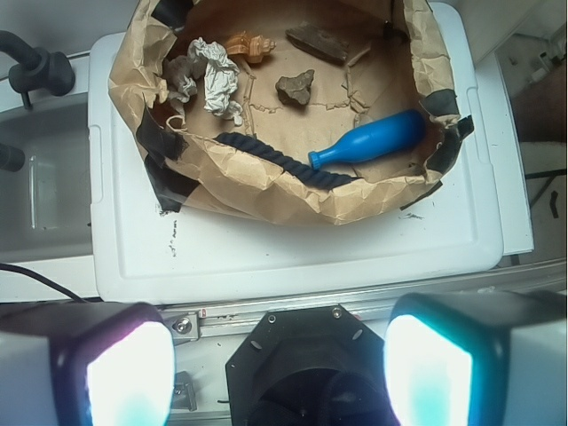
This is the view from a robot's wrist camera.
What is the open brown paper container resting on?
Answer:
A white plastic lid or bin
distance camera the spot at 397,155
(in mm) A rough figure will do.
Answer:
273mm
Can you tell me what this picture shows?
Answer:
A view from above of an open brown paper container holding a blue bottle-shaped object, a shell, crumpled white paper, rock-like pieces and a dark rope, with two glowing gripper fingers in the foreground.
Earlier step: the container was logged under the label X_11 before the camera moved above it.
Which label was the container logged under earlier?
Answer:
X_11
Which has the lower depth value, the white paper at 217,80 or the spot at 18,298?
Answer:
the white paper at 217,80
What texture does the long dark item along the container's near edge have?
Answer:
Twisted, like rope
